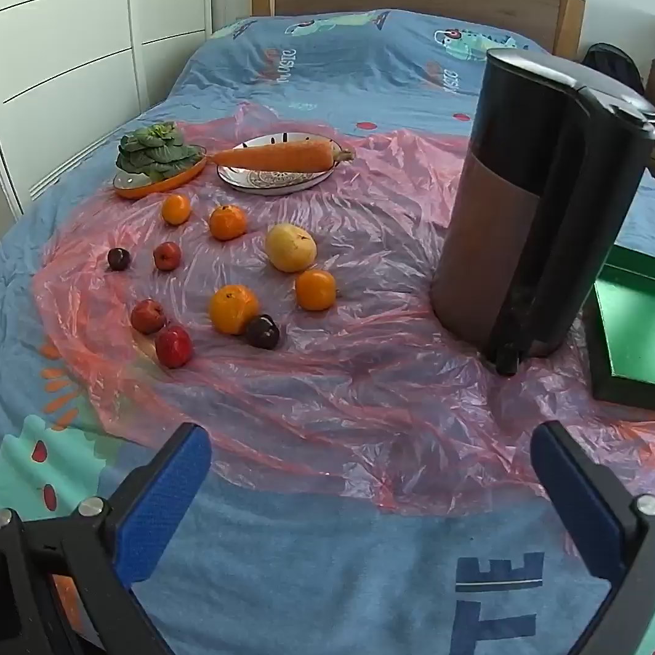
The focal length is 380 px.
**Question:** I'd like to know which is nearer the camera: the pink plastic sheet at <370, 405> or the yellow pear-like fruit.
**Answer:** pink plastic sheet

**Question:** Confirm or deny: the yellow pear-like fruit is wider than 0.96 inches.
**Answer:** yes

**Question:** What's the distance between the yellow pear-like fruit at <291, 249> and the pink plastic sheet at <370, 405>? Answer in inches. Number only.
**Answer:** 7

